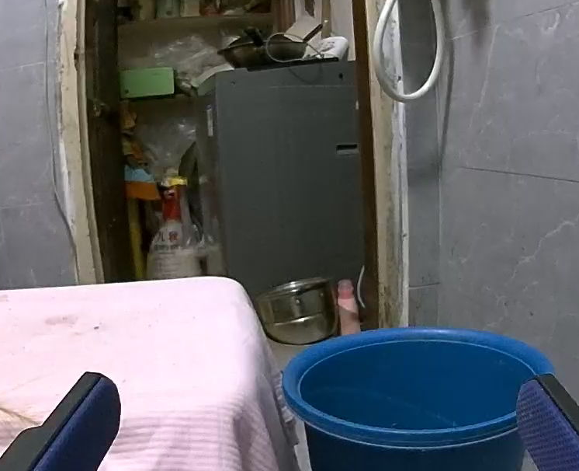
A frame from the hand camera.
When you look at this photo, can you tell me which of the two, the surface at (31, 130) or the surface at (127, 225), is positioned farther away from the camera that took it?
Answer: the surface at (127, 225)
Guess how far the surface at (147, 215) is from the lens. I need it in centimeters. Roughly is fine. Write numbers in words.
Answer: one hundred ninety-two centimetres
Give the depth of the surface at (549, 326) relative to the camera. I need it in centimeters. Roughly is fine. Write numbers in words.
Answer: seventy-six centimetres
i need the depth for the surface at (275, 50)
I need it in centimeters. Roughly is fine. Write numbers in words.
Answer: one hundred forty-seven centimetres
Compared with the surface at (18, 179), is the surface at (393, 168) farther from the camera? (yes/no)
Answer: yes
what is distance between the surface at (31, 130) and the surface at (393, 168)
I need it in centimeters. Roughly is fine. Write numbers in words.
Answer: eighty-two centimetres
